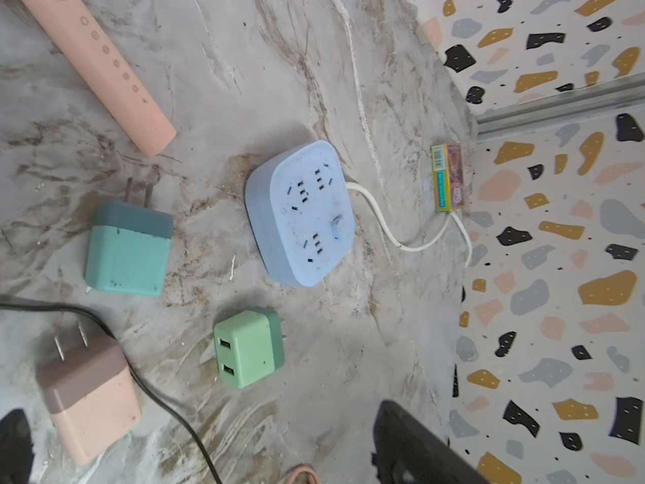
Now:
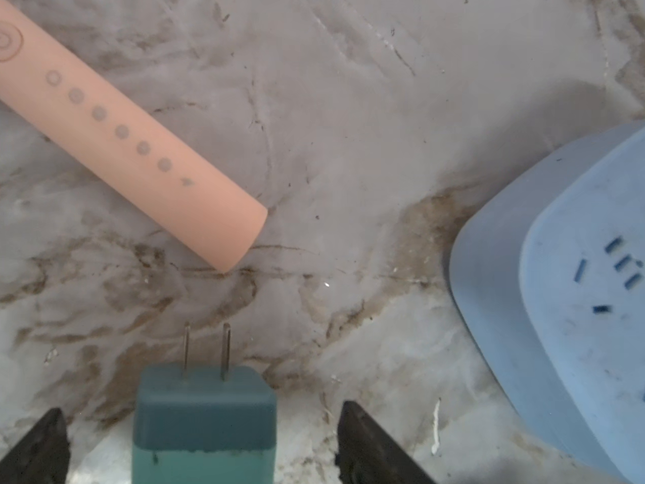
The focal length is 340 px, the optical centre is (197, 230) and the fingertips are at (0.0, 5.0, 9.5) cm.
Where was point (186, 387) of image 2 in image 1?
[130, 204]
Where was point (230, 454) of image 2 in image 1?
[152, 236]
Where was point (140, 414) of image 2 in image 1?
[108, 210]
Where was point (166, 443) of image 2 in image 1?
[123, 225]
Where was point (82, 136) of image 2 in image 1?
[89, 59]
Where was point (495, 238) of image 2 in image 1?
[263, 174]
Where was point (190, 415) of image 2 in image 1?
[135, 216]
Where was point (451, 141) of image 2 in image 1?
[251, 131]
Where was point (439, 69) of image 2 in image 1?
[250, 95]
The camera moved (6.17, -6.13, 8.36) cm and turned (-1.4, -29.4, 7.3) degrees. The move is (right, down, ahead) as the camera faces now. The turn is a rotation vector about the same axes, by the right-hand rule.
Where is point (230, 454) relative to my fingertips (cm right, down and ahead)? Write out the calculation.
Same point in image 1: (152, 236)
Lens distortion: small
With the camera's turn undone = (152, 236) rotated by (1.4, 29.4, -7.3) degrees = (334, 222)
Shift in y = 222 - 454 = -232 px
Pixels from centre = 222 - 230 = -8 px
Depth = (focal length · move down - pixels from centre · move ahead) / shift = (340 · (-6.13) - (-8) · 8.36) / (-232) = (-2084.2 - (-66.88)) / (-232) = -2017.32 / (-232) = 8.7 cm
Right of the camera ≈ 0.8 cm
Down from the camera ≈ 5.3 cm
Offset = (right, down, depth) - fingertips = (0.8, 5.3, 8.7) - (0.0, 5.0, 9.5) = (0.8, 0.3, -0.8) cm
Between the fingers? yes
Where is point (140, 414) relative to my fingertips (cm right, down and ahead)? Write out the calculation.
Same point in image 1: (108, 210)
Lens distortion: small
With the camera's turn undone = (108, 210) rotated by (1.4, 29.4, -7.3) degrees = (283, 202)
Shift in y = 202 - 414 = -212 px
Pixels from centre = 202 - 230 = -28 px
Depth = (focal length · move down - pixels from centre · move ahead) / shift = (340 · (-6.13) - (-28) · 8.36) / (-212) = (-2084.2 - (-234.08)) / (-212) = -1850.12 / (-212) = 8.7 cm
Right of the camera ≈ -1.5 cm
Down from the camera ≈ 4.4 cm
Offset = (right, down, depth) - fingertips = (-1.5, 4.4, 8.7) - (0.0, 5.0, 9.5) = (-1.5, -0.6, -0.8) cm
Between the fingers? yes
